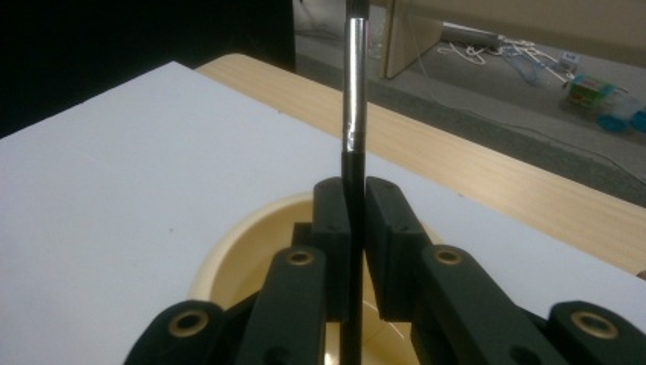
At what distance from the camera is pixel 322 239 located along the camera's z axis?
7.3cm

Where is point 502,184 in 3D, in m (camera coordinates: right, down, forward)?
(0.164, 0.002, 0.302)

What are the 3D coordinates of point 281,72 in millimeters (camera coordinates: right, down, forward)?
(-57, -152, 455)

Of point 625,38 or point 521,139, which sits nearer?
point 625,38

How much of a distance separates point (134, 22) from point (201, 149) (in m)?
0.505

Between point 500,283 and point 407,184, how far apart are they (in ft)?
0.328

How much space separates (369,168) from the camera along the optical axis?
292mm

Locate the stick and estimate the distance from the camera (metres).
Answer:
(354,98), 0.086 metres

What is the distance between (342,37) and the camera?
2059 mm

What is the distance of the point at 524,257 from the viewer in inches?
8.97

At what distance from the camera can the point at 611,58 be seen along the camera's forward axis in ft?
3.745

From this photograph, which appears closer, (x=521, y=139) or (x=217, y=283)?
(x=217, y=283)

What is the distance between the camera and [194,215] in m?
0.260

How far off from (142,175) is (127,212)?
0.134 ft

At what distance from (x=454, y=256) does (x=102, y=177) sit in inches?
12.44

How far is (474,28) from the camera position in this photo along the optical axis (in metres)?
1.345

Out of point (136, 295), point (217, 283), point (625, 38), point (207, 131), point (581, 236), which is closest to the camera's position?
point (217, 283)

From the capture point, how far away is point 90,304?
21.1 centimetres
